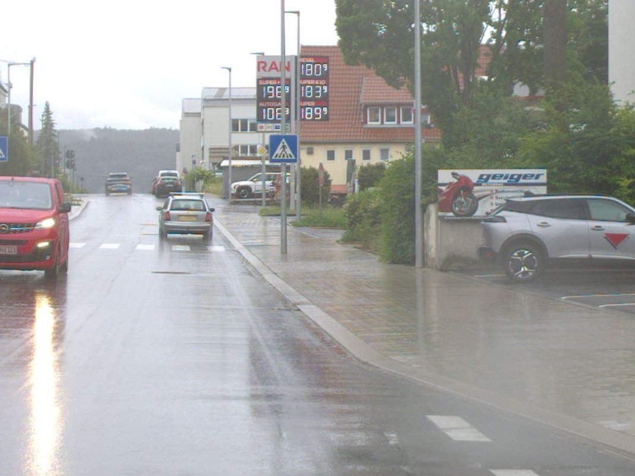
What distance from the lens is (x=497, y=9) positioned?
5607cm

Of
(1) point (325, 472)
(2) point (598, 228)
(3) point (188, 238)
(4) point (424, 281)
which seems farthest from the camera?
(3) point (188, 238)

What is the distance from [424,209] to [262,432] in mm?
10873

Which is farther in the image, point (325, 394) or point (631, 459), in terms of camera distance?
point (325, 394)

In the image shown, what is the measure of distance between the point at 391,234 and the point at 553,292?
18.9 m

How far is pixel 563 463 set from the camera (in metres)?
12.0

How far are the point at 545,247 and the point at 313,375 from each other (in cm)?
1845

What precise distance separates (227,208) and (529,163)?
84.0 ft

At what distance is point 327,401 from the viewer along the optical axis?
174ft

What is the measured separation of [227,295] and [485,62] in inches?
588

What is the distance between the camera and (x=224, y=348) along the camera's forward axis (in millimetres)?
52965

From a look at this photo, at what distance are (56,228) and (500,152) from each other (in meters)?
14.3

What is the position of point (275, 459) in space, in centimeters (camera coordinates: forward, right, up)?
(5286, -108, -569)

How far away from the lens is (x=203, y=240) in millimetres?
65790

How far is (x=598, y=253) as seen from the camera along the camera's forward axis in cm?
3550

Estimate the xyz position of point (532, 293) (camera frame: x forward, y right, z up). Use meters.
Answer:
(35.49, 3.75, -0.96)

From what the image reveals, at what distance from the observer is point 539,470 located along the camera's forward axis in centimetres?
1178

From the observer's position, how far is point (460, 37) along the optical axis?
53.1 m

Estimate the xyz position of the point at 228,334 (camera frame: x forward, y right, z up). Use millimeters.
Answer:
(53006, -2310, -2479)

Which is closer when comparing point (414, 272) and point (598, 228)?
point (598, 228)

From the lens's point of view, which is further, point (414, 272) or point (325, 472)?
point (325, 472)

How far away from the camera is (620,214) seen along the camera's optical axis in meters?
35.5

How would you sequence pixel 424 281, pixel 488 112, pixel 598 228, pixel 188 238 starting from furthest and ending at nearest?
pixel 188 238
pixel 488 112
pixel 424 281
pixel 598 228
